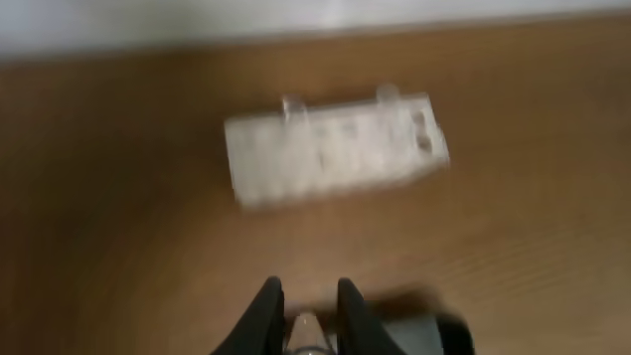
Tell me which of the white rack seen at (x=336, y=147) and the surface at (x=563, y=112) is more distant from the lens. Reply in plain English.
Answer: That would be the surface at (x=563, y=112).
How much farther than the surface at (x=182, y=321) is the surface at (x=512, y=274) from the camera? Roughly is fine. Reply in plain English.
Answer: About 5 centimetres further away.
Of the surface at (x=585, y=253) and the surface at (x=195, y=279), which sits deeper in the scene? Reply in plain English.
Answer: I'd go with the surface at (x=585, y=253).
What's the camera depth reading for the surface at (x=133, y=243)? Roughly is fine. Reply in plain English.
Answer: It's about 31 centimetres away.
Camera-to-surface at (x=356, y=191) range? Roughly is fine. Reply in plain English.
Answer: Roughly 35 centimetres from the viewpoint.
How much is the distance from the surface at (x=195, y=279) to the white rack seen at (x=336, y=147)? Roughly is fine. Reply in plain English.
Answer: Straight line: 19 centimetres.
